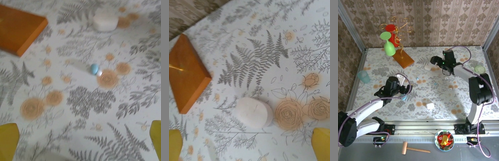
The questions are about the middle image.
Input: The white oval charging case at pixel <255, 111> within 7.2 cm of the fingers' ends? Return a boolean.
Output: false
